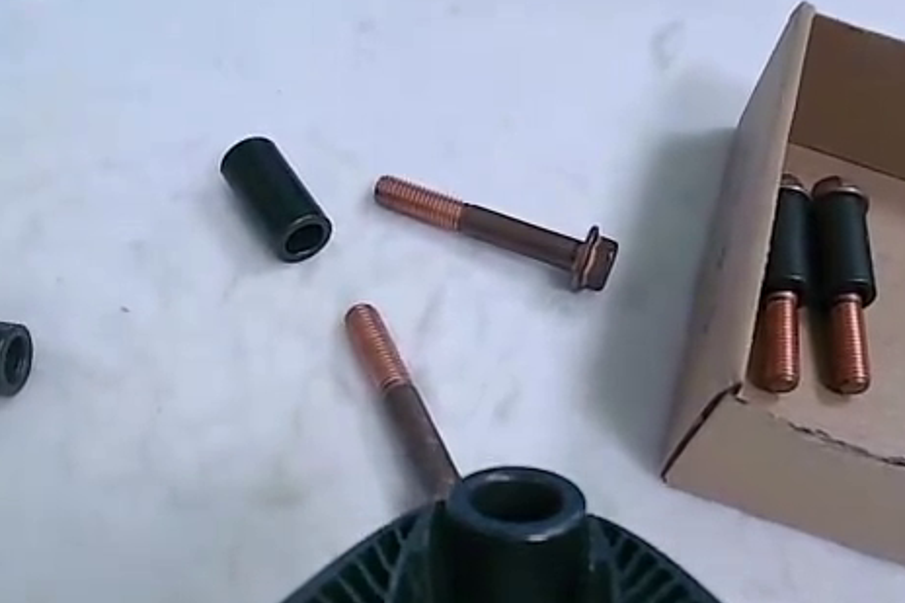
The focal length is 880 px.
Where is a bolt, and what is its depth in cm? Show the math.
Position in the image: (588, 260)
Endpoints: (409, 182), (609, 269)
Apparent size = √((609 - 409)² + (269 - 182)²) = 218 px
Actual size ≈ 6.6 cm
Depth = focal length × actual size / apparent size = 880 × 6.6 / 218 = 26.6 cm
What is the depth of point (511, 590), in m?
0.122
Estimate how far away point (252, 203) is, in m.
0.246
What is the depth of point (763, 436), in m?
0.202
